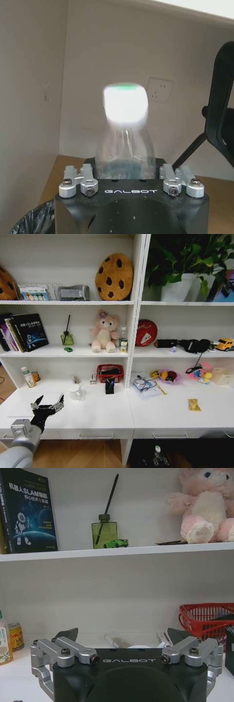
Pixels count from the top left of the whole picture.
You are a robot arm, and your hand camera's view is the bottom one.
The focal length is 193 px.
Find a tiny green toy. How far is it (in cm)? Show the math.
Position in the image: (116, 542)
Edge pixels: (103, 544), (128, 542)
Apparent size = sqrt((128 - 103)^2 + (544 - 542)^2) = 25 px
Physical size: about 6.7 cm
Distance = focal length * physical size / apparent size = 193 * 6.7 / 25 = 51.7 cm
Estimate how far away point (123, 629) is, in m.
0.75
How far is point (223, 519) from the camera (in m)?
0.53
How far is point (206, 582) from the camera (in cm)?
69.1
